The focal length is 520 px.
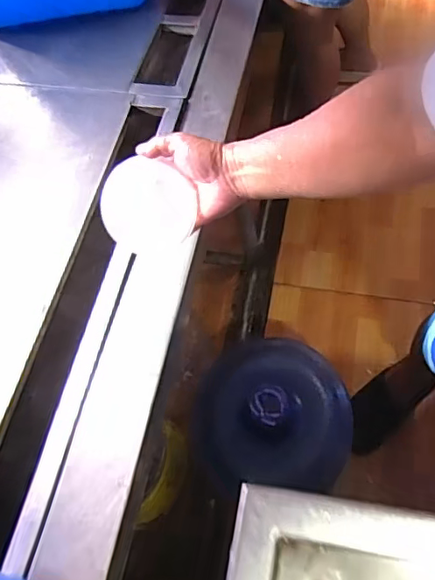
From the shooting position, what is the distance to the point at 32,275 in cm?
79.3

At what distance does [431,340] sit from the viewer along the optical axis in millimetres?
816

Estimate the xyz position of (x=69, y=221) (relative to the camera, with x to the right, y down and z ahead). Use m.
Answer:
(-0.210, -0.117, 0.809)

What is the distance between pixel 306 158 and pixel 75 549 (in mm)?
473

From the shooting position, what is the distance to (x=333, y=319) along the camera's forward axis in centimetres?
137.6

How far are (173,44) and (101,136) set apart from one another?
270 mm

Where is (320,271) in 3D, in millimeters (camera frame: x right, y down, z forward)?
(298, -70, 1420)

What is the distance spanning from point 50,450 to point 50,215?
1.089ft

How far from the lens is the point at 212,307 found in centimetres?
149.4

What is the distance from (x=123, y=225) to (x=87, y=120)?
362 millimetres

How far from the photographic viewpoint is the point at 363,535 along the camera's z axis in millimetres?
369

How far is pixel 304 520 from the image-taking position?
377 mm

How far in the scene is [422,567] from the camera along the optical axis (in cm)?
35.6

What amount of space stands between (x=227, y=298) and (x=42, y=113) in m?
0.740

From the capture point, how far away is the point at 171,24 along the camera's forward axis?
3.118 ft

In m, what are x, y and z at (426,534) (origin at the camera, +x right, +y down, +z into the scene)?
(0.141, 0.150, 0.362)

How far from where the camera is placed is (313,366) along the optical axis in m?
0.949
